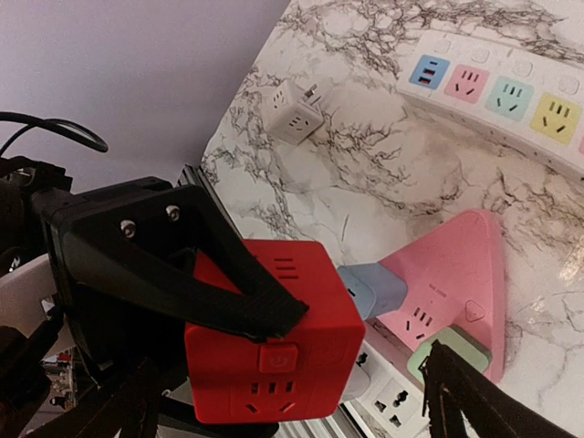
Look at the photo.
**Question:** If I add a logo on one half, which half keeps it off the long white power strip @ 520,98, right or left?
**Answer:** Left.

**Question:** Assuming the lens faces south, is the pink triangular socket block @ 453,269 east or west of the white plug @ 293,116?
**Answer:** West.

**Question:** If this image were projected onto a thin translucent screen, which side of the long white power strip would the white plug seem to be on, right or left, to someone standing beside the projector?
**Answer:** Left.

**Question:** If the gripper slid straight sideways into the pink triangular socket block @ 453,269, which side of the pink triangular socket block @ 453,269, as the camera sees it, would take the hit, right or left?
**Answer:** Left.

